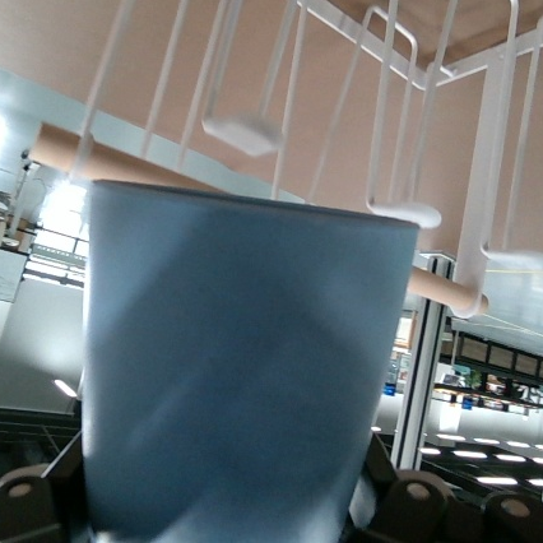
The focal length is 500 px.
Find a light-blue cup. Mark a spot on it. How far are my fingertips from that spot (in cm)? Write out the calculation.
Where the fingertips would meet: pixel (231, 429), depth ≈ 16.4 cm
Light-blue cup: pixel (242, 314), depth ≈ 9.0 cm
Forward = object depth - fingertip depth = 9.0 - 16.4 = -7.4 cm
Right of the fingertips ≈ 0.7 cm
Down from the fingertips ≈ -4.9 cm
Straight-line distance = sqrt(forward^2 + right^2 + down^2) = sqrt((-7.4)^2 + 0.7^2 + (-4.9)^2) = 8.9 cm
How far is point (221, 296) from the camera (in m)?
0.09
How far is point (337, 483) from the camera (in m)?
0.10
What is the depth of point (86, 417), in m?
0.10
